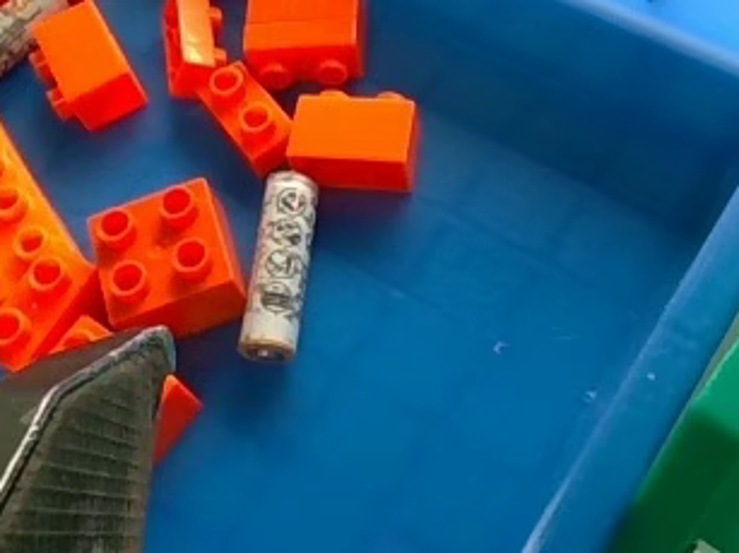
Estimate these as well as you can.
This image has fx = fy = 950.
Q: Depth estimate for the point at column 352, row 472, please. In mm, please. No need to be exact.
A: approx. 207 mm
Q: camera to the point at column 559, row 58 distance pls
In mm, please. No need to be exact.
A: approx. 244 mm
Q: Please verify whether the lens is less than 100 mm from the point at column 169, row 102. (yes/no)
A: no
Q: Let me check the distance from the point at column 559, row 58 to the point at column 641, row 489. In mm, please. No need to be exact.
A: approx. 135 mm
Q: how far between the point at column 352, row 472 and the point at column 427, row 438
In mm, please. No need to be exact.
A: approx. 18 mm
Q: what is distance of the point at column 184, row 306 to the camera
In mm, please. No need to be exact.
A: approx. 220 mm
